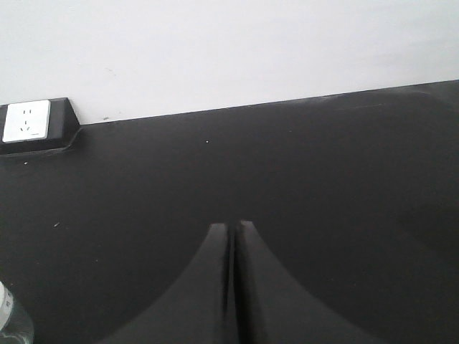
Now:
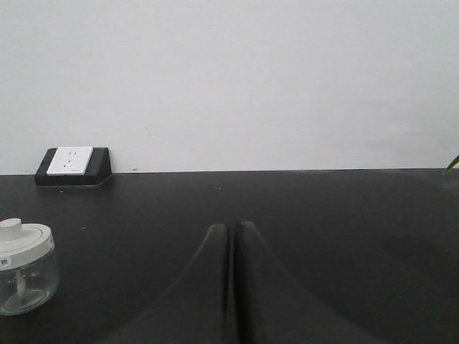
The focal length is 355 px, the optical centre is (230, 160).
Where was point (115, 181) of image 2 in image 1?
[86, 138]
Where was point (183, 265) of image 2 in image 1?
[175, 278]
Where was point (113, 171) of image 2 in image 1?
[82, 123]
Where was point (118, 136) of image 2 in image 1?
[77, 83]
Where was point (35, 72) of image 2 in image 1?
out of view
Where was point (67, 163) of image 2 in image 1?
[24, 125]
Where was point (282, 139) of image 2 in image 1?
[276, 65]
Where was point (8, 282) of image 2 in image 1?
out of view
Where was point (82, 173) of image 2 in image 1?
[44, 136]
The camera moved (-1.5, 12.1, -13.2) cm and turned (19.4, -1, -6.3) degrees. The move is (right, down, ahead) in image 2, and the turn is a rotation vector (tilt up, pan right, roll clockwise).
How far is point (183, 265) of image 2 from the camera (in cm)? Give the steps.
Same point in image 1: (175, 278)
Lens distortion: small
Without the rotation = (175, 278) rotated by (-19.4, 1, 6.3) degrees = (149, 426)
Shift in y = 426 - 265 = 161 px
Pixels from centre = 426 - 160 = 266 px
Depth = (focal length · move down - pixels from centre · move ahead) / shift = (355 · 12.1 - 266 · (-13.2)) / 161 = (4295.5 - (-3511.2)) / 161 = 7806.7 / 161 = 48.5 cm
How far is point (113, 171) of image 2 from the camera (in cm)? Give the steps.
Same point in image 1: (82, 123)
Lens distortion: small
Without the rotation = (82, 123) rotated by (-19.4, 1, 6.3) degrees = (85, 228)
Shift in y = 228 - 171 = 57 px
Pixels from centre = 228 - 160 = 68 px
Depth = (focal length · move down - pixels from centre · move ahead) / shift = (355 · 12.1 - 68 · (-13.2)) / 57 = (4295.5 - (-897.6)) / 57 = 5193.1 / 57 = 91.1 cm
